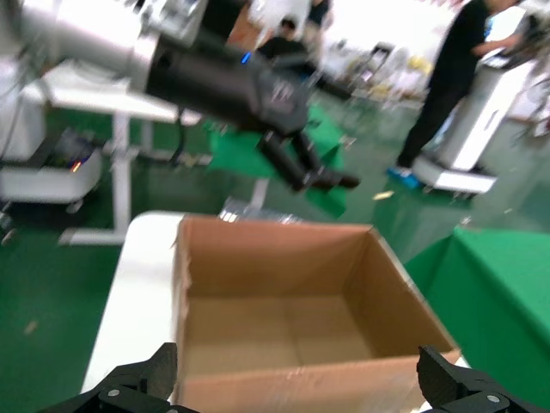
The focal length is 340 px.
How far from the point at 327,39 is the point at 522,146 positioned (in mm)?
3430

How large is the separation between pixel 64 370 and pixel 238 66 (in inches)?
46.77

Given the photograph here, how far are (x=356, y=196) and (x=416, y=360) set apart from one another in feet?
7.66

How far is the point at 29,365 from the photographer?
1046 mm

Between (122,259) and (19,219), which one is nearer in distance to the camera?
(122,259)

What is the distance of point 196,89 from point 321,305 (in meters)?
0.45

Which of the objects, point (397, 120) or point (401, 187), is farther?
point (397, 120)

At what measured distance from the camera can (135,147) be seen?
95.23 inches

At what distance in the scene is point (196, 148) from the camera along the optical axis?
2662mm

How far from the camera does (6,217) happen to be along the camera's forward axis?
151.5 centimetres

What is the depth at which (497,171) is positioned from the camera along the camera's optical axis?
12.843ft

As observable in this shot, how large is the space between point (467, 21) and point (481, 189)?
4.508 feet

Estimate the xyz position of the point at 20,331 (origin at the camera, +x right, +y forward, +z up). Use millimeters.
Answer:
(-869, 1127, -416)

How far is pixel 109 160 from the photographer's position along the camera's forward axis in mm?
2150

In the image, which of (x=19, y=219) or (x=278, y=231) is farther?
(x=19, y=219)

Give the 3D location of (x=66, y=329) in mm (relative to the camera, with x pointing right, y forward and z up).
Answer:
(-738, 1169, -425)

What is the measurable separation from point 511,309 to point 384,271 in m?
0.52

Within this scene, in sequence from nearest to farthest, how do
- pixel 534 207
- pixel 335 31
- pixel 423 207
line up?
1. pixel 423 207
2. pixel 534 207
3. pixel 335 31

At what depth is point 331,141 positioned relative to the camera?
4.646 feet

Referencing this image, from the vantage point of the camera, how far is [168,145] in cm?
258.4

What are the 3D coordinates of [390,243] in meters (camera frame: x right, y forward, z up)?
(0.736, 2.177, -0.222)

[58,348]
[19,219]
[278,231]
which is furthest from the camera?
[19,219]

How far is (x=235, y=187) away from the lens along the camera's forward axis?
7.571 ft
